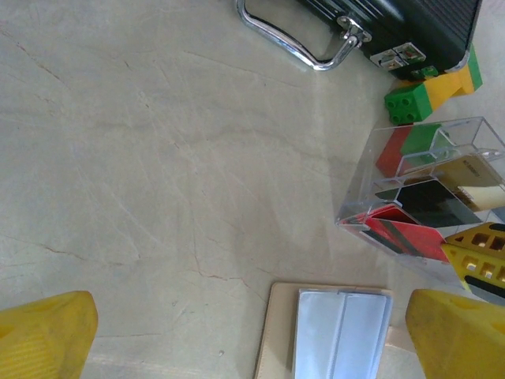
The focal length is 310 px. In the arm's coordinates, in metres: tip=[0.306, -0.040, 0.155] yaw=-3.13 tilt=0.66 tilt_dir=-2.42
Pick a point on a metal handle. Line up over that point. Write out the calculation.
Metal handle: at (355, 35)
Going straight down, the gripper lands at: (148, 236)
Error right in the picture ≈ 0.156 m
Error up in the picture ≈ 0.152 m
Picture right, in the arm's axes = (cos(yaw), sin(yaw)) = (cos(-3.13), sin(-3.13)) = (-1.000, -0.012)
Picture up, in the arm's axes = (-sin(yaw), cos(yaw)) = (0.012, -1.000)
Move = error right × picture right + error up × picture up = 0.156 × (-1.000, -0.012) + 0.152 × (0.012, -1.000) = (-0.154, -0.154) m
Target = tip + move = (0.306, -0.040) + (-0.154, -0.154) = (0.152, -0.194) m
Length of the move = √((-0.154)² + (-0.154)²) = 0.218 m
Lined up already (within 0.02 m)? 0.218 ≥ 0.02, so no
